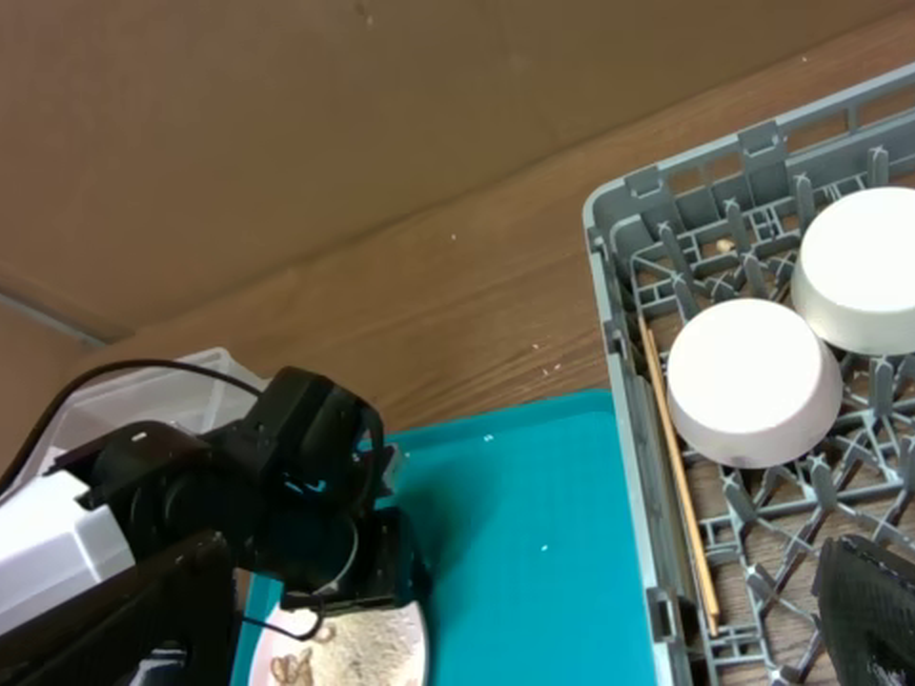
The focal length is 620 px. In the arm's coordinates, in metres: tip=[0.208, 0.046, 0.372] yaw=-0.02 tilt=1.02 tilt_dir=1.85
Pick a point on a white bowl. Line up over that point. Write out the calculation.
White bowl: at (885, 284)
Going straight down, the gripper lands at: (780, 667)
Offset right in the picture ≈ 0.109 m
Offset up in the picture ≈ 0.209 m
Picture right, in the arm's axes = (cos(yaw), sin(yaw)) = (cos(-0.02), sin(-0.02)) = (1.000, -0.020)
Picture up, in the arm's axes = (-sin(yaw), cos(yaw)) = (0.020, 1.000)
Move = offset right × picture right + offset up × picture up = 0.109 × (1.000, -0.020) + 0.209 × (0.020, 1.000) = (0.113, 0.207) m
Target = tip + move = (0.208, 0.046) + (0.113, 0.207) = (0.321, 0.253) m
Length of the move = √(0.113² + 0.207²) = 0.236 m
Lined up before the move (within 0.02 m)? 0.236 ≥ 0.02, so no
